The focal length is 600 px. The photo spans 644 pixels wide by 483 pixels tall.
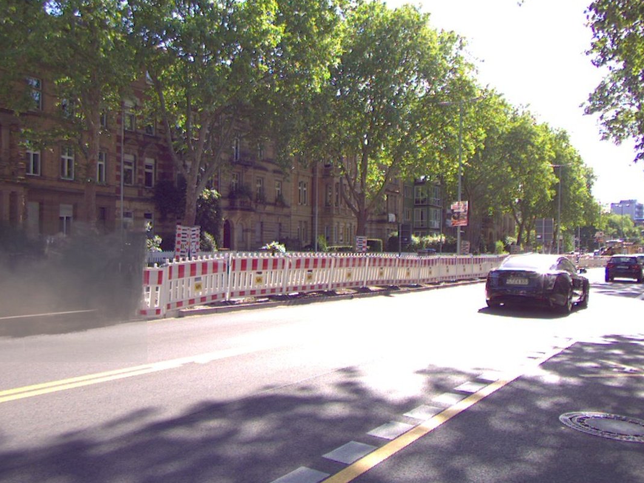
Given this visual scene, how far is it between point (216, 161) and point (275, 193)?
15388 mm

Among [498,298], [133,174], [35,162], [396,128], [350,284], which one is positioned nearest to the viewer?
[498,298]

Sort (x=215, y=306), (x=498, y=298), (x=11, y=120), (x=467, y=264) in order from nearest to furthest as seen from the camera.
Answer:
(x=215, y=306), (x=498, y=298), (x=467, y=264), (x=11, y=120)

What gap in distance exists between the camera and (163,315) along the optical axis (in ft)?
34.9

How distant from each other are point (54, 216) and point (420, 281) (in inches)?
941

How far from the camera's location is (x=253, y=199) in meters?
53.8

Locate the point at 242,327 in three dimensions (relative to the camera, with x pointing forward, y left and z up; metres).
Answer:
(9.62, 1.30, -1.35)

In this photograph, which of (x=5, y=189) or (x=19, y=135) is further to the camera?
(x=19, y=135)

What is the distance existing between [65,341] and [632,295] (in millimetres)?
19791

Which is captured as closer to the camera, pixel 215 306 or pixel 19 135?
pixel 215 306

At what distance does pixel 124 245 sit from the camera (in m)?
40.3

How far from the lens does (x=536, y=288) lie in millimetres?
15334

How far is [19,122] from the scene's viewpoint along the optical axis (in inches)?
1206

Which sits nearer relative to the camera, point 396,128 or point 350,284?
point 350,284

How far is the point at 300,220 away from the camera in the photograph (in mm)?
61450

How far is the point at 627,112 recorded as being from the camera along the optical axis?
4207 centimetres

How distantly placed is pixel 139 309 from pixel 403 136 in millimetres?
38763

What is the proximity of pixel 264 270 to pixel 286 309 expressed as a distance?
2.06m

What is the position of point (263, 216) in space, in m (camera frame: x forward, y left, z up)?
(55.30, 5.55, 2.17)

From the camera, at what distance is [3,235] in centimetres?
2959

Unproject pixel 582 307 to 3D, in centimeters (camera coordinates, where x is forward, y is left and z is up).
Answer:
(1645, -658, -163)

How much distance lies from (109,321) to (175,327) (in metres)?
1.28

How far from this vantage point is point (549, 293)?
1520cm
